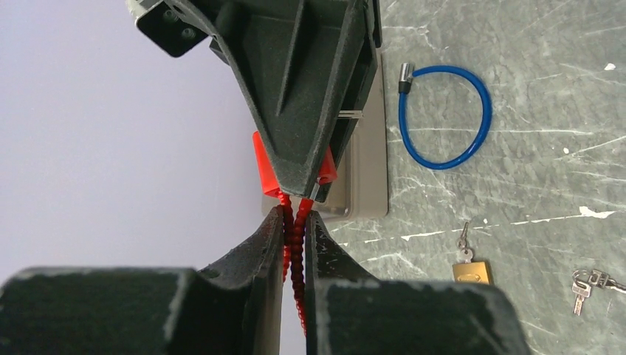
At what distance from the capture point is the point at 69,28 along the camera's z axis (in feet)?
2.151

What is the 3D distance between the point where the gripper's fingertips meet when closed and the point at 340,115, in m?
0.053

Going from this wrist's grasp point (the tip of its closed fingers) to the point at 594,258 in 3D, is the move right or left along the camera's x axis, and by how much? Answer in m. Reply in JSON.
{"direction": "right", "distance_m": 0.337}

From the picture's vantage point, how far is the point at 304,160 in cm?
13.3

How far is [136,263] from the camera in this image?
628 mm

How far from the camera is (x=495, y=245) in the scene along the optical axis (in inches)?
18.49

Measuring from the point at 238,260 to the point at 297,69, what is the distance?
89 millimetres

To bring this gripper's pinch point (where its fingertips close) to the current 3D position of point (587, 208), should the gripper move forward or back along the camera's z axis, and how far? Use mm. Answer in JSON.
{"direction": "forward", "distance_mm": 233}

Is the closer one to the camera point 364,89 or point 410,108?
point 364,89

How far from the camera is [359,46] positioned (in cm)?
13.6

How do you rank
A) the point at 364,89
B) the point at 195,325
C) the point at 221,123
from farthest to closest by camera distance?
the point at 221,123 → the point at 364,89 → the point at 195,325

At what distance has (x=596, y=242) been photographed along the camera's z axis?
37.1 centimetres

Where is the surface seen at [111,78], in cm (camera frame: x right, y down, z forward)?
(-43.0, -21.6, 67.8)

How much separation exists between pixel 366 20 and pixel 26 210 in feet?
2.279

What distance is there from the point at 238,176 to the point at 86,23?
0.458m

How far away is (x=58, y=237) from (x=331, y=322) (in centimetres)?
72.2

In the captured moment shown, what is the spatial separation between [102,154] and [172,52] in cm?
53.3

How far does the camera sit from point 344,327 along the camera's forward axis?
31 mm

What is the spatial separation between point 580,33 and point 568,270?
1.001 feet

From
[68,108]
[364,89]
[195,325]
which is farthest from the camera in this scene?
[68,108]

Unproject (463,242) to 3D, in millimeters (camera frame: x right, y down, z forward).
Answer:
(244, 102, 513)

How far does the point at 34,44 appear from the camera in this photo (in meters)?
0.620

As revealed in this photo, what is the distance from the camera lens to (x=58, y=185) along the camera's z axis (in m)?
0.593

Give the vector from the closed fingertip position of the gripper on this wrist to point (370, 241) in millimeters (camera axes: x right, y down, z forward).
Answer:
(136, 119, 557)

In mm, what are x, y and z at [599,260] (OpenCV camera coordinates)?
(334, 94, 366)

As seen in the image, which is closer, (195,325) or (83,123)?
(195,325)

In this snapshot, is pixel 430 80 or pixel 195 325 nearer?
pixel 195 325
